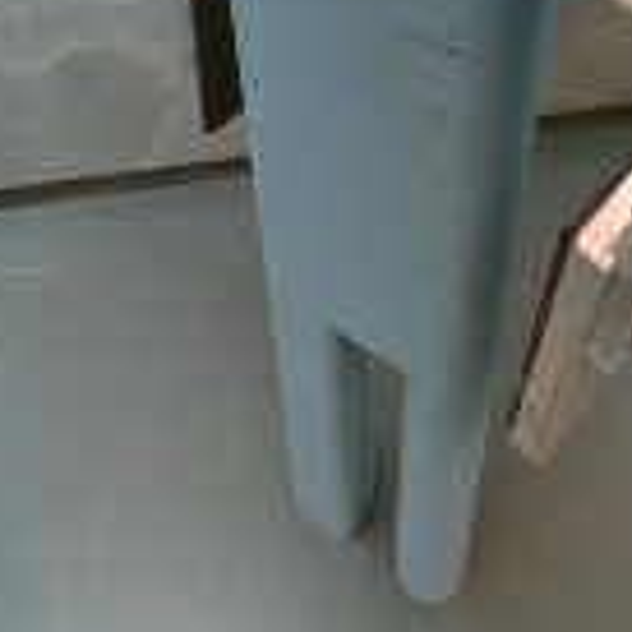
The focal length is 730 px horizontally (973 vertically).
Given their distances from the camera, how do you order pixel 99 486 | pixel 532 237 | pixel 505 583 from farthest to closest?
pixel 532 237 → pixel 99 486 → pixel 505 583

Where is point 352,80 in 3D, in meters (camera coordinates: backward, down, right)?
(-0.116, -0.028, 0.006)

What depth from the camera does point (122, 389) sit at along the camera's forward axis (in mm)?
247

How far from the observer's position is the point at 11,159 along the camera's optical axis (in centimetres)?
29.1

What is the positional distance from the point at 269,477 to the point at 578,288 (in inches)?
5.33

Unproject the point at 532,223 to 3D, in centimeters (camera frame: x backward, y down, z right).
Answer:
(-27.3, -2.6, 8.2)

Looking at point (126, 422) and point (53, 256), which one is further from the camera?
point (53, 256)

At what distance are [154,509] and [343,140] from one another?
131 millimetres

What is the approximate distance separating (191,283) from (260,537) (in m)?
0.085

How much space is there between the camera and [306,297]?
156 millimetres

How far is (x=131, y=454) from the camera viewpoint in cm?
23.3

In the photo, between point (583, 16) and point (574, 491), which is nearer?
point (574, 491)

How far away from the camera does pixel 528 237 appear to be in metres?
0.270

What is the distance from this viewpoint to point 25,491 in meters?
0.229

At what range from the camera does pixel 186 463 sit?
23.0 centimetres

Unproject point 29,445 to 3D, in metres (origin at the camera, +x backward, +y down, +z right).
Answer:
(-0.238, 0.032, -0.095)

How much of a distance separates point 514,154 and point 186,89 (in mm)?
199

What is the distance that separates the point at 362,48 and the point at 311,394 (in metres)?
0.080

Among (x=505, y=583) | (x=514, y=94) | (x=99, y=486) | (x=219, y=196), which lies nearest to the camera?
(x=514, y=94)

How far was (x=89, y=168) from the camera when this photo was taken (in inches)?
11.47

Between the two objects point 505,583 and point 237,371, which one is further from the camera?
point 237,371

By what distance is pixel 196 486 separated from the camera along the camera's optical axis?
226 mm

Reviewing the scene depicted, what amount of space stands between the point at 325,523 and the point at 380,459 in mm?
26
